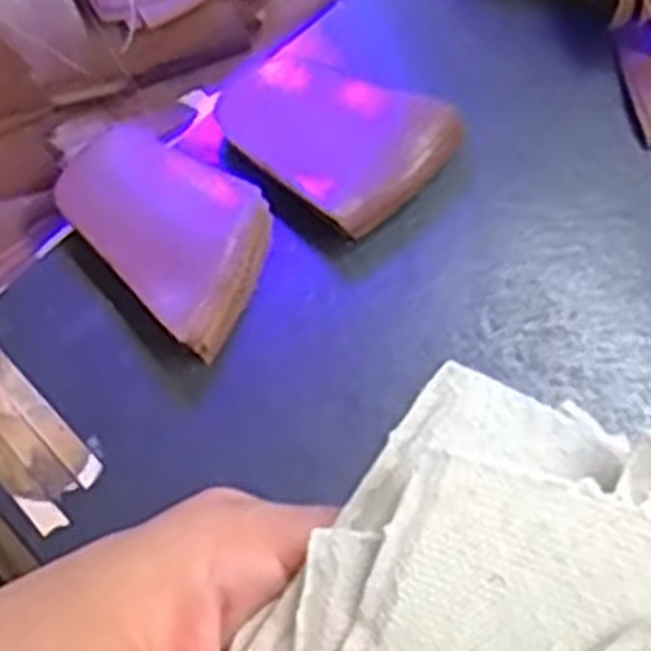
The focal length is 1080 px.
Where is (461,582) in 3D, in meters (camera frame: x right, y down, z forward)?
(0.021, 0.040, 0.169)

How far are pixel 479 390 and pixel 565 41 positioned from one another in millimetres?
306

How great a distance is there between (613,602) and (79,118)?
0.340 metres

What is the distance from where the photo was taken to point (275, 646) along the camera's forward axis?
0.619ft

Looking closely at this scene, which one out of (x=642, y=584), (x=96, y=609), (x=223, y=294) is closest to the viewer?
(x=642, y=584)

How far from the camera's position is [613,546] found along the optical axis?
0.525 feet

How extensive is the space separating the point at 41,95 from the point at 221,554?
0.287m

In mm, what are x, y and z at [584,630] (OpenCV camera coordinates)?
(38, 45, 162)

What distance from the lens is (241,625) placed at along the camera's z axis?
0.625 feet

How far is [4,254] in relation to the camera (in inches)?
17.39

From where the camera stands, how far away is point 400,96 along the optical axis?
437 mm

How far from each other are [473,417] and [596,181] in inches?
10.80

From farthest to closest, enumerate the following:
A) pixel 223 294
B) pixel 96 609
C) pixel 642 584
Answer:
1. pixel 223 294
2. pixel 96 609
3. pixel 642 584

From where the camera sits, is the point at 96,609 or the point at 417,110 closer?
the point at 96,609

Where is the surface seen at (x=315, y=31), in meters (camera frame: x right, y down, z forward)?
(-0.004, -0.121, 0.444)

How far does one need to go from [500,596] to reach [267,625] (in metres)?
0.045

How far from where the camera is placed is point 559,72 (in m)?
0.438

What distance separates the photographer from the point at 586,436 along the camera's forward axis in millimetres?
169

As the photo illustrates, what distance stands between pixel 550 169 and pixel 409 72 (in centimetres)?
7.0

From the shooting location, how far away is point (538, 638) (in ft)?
0.543

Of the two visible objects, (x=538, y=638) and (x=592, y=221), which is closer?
(x=538, y=638)

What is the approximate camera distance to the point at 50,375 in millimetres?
408

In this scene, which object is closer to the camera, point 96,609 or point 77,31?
point 96,609
